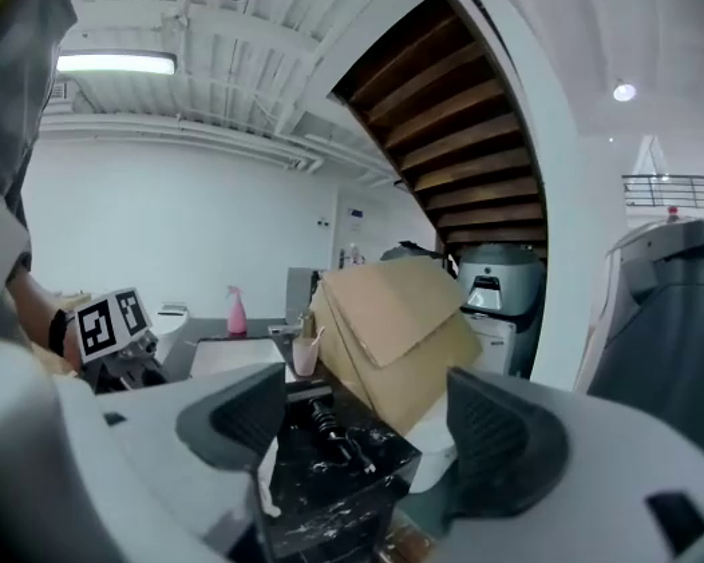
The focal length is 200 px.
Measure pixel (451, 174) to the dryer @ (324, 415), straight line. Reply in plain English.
The 3D distance between pixel (451, 174) and the dryer @ (324, 415) comes to 195cm.
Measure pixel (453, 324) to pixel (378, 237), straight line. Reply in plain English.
The 3D distance between pixel (453, 324) and pixel (378, 237) comes to 285cm.
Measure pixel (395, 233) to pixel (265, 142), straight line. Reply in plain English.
The 3D distance between pixel (395, 233) and pixel (265, 142) comes to 249cm.
